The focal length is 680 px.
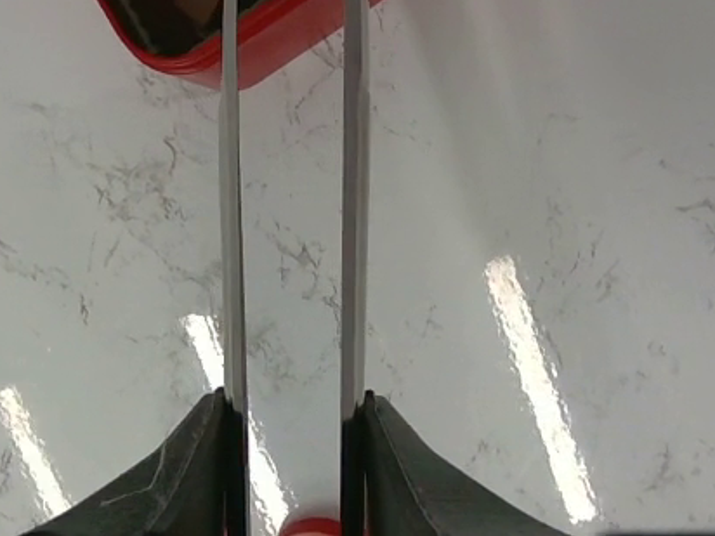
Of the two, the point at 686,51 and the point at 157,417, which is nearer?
the point at 686,51

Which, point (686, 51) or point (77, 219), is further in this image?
point (77, 219)

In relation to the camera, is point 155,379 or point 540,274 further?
point 155,379

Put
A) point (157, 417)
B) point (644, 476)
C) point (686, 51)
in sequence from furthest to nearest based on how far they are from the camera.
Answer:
1. point (157, 417)
2. point (644, 476)
3. point (686, 51)

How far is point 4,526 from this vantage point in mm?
305

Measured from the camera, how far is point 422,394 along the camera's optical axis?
0.270m

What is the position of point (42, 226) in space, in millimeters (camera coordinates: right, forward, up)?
(-133, 279, 18)

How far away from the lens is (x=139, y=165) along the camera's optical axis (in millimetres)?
270

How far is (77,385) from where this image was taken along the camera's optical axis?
0.946 feet

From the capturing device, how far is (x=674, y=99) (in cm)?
24.4

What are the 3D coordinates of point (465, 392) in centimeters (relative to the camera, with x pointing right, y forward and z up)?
(4.2, 26.8, -4.9)

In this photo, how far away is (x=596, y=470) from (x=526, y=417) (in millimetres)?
34

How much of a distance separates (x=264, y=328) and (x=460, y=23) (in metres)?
0.136

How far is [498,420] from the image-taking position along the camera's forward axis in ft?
0.879

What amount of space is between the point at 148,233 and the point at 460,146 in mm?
128

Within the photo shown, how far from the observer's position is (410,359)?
0.881 ft

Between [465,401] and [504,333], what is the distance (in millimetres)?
31

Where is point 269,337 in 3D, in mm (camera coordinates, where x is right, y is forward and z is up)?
(-36, 274, -28)

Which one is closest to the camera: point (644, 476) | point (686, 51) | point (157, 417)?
point (686, 51)

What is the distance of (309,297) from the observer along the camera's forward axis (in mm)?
270

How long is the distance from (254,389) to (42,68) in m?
0.156

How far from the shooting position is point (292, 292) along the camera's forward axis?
0.270 metres

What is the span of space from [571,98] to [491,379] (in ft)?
0.349
